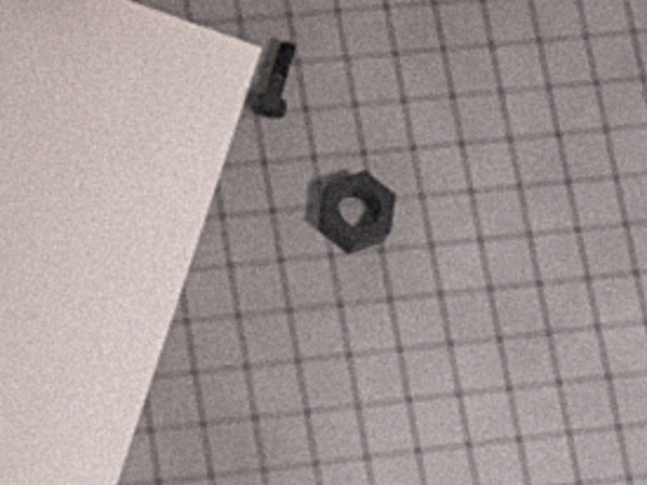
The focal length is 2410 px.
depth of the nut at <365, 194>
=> ~1.36 m
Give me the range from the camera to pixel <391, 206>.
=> ~1.35 m
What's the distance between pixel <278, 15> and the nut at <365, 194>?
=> ~0.12 m
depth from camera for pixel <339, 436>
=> ~1.33 m
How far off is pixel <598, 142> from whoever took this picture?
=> ~1.42 m
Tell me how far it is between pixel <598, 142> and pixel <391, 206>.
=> ~0.14 m
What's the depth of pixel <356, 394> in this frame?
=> ~1.34 m
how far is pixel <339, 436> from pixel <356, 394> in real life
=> ~0.03 m
